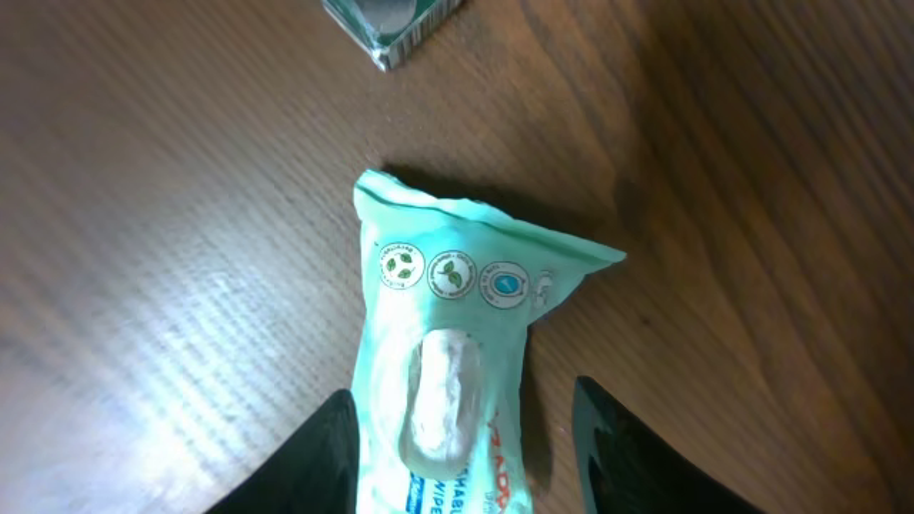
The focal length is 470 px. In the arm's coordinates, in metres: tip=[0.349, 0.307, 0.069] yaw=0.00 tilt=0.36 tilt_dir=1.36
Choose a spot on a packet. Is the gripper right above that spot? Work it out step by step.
Packet: pixel (467, 270)
Spot straight below the gripper: (444, 376)
Gap right in the picture ≈ 0.007 m
Gap up in the picture ≈ 0.028 m
Picture right, in the arm's axes = (cos(yaw), sin(yaw)) = (cos(0.00), sin(0.00)) = (1.000, 0.000)
Picture up, in the arm's axes = (-sin(yaw), cos(yaw)) = (0.000, 1.000)
Move = gap right * picture right + gap up * picture up = 0.007 * (1.000, 0.000) + 0.028 * (0.000, 1.000) = (0.007, 0.028) m
New position = tip + move = (0.349, 0.307) + (0.007, 0.028) = (0.356, 0.335) m
Distance to move = sqrt(0.007^2 + 0.028^2) = 0.029 m
Lined up (within 0.02 m)? 0.029 >= 0.02, so no
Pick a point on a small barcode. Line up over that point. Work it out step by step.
Small barcode: pixel (410, 37)
Spot straight below the gripper: (444, 376)
Gap right in the picture ≈ -0.009 m
Gap up in the picture ≈ 0.097 m
Picture right, in the arm's axes = (cos(yaw), sin(yaw)) = (cos(0.00), sin(0.00)) = (1.000, 0.000)
Picture up, in the arm's axes = (-sin(yaw), cos(yaw)) = (0.000, 1.000)
Move = gap right * picture right + gap up * picture up = -0.009 * (1.000, 0.000) + 0.097 * (0.000, 1.000) = (-0.009, 0.097) m
New position = tip + move = (0.349, 0.307) + (-0.009, 0.097) = (0.340, 0.404) m
Distance to move = sqrt((-0.009)^2 + 0.097^2) = 0.097 m
Already lined up (within 0.02 m)? 0.097 >= 0.02, so no
